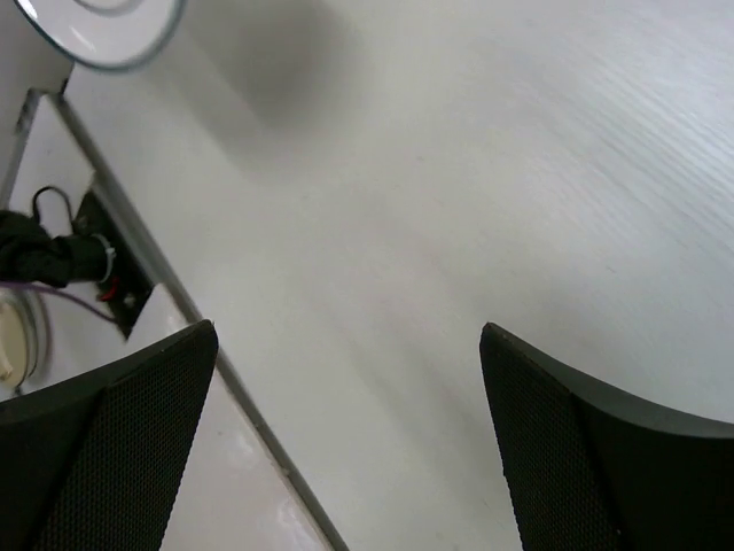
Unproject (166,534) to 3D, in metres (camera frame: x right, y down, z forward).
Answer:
(-0.265, 0.333, 0.587)

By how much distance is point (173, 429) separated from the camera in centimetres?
11.6

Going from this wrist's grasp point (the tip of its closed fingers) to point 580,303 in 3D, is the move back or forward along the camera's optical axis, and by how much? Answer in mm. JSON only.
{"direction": "forward", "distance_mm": 152}

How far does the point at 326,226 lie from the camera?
41.2 centimetres

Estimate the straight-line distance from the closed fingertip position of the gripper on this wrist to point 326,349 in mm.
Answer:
280

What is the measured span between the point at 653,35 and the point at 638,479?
0.301m

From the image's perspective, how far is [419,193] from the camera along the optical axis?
1.179 feet

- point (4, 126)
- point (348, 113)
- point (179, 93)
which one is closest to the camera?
point (348, 113)

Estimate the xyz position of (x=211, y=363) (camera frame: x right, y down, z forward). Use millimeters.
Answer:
(-51, 26, 146)

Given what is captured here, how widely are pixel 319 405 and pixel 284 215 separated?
188 mm

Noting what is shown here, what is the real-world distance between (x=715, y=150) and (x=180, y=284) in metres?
0.517

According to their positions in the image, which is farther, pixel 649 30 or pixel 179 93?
pixel 179 93

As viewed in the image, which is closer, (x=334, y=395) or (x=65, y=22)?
(x=65, y=22)

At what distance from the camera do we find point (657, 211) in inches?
10.75

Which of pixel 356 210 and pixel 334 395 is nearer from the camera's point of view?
pixel 356 210

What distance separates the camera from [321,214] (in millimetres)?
414

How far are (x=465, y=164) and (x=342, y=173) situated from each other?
0.372ft

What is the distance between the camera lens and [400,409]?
0.384 metres

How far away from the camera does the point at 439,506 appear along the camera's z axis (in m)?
0.372

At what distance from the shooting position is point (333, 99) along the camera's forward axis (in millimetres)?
396

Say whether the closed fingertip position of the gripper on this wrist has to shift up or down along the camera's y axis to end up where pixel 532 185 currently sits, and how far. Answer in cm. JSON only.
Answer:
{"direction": "up", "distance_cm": 8.4}

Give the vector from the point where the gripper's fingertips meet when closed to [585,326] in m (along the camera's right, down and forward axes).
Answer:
(0.153, 0.013, 0.151)

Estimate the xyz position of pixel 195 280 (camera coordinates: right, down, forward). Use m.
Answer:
(-0.200, -0.002, 0.522)

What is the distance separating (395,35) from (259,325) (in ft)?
0.985

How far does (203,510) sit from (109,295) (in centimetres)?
30.7

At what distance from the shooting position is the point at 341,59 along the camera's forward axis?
38.8 cm

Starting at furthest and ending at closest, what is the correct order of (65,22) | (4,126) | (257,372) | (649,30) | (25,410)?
(4,126) > (257,372) > (65,22) > (649,30) > (25,410)
